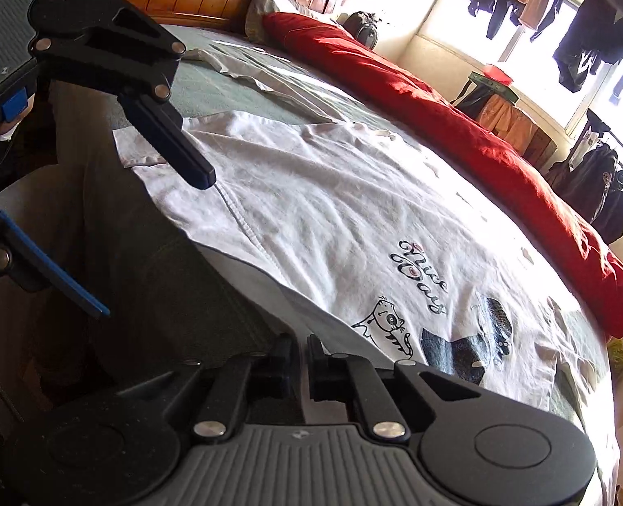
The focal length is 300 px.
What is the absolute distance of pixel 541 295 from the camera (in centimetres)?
38.3

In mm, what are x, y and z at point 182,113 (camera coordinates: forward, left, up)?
(301, 145, 163)

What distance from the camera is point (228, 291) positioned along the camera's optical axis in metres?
0.17

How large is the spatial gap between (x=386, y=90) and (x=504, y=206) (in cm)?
47.7

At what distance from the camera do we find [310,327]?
0.13m

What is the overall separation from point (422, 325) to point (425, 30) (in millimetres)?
2980

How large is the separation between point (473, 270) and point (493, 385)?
0.14 m

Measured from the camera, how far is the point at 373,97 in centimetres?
83.9

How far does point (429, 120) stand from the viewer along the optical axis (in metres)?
0.76

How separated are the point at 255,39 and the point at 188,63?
0.82 metres

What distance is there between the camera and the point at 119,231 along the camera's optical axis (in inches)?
7.88

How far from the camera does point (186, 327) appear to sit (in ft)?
0.54

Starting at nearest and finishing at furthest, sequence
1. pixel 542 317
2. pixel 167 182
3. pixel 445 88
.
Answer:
1. pixel 167 182
2. pixel 542 317
3. pixel 445 88

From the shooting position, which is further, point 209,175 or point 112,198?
point 112,198

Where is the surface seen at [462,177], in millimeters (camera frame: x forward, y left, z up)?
(649, -362, 184)

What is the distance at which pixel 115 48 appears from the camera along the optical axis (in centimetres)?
8.9

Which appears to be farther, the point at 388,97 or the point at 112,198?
the point at 388,97

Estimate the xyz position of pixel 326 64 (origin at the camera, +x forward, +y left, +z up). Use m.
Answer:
(0.914, -0.059, 0.659)

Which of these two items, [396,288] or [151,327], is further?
[396,288]

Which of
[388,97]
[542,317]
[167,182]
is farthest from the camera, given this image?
[388,97]

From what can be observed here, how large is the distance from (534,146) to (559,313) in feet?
5.30

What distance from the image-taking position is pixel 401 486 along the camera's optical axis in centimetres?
3.8

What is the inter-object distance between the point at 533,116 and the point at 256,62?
225.0 cm
